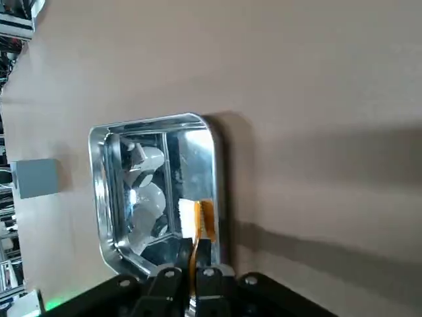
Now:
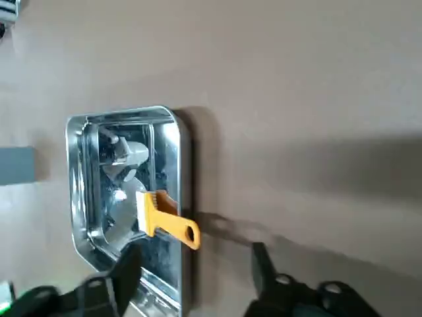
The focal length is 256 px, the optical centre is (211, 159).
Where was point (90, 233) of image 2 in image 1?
[116, 243]
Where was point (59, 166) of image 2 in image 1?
[81, 176]
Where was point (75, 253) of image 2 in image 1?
[103, 264]
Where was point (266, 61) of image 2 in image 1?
[305, 57]
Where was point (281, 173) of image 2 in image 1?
[328, 177]
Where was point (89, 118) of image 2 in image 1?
[110, 128]
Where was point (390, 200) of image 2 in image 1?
out of view
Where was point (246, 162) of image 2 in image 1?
[287, 166]
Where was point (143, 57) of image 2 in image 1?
[165, 62]
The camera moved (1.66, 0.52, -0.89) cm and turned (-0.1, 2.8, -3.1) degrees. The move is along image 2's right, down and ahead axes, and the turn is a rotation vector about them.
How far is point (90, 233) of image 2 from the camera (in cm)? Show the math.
Same point in image 1: (116, 243)
Lens distortion: small
With the camera's turn undone = (116, 243) rotated by (0.1, -2.8, 3.1) degrees = (97, 238)
Parallax in x = 97 - 90 = 7 px, too small to triangulate
Depth by eye ≈ 39.3 cm
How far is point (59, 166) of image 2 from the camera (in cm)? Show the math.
Same point in image 1: (81, 176)
Lens distortion: small
With the camera's turn undone = (81, 176) rotated by (0.1, -2.8, 3.1) degrees = (64, 168)
Parallax in x = 64 - 59 = 5 px, too small to triangulate
Depth by eye ≈ 49.8 cm
